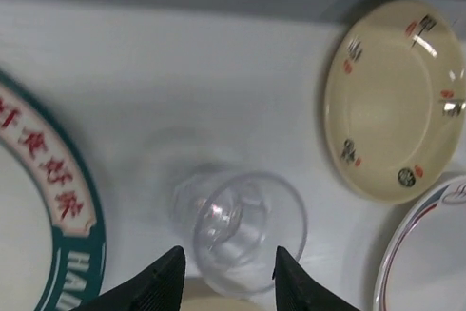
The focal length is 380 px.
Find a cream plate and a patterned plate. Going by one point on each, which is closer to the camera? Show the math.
Cream plate: at (396, 93), depth ≈ 29.8 cm
Patterned plate: at (21, 227), depth ≈ 19.9 cm
Depths: 19.9 < 29.8
Closer to the camera: patterned plate
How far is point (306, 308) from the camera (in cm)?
8.6
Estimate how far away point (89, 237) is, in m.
0.199
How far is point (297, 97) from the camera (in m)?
0.262
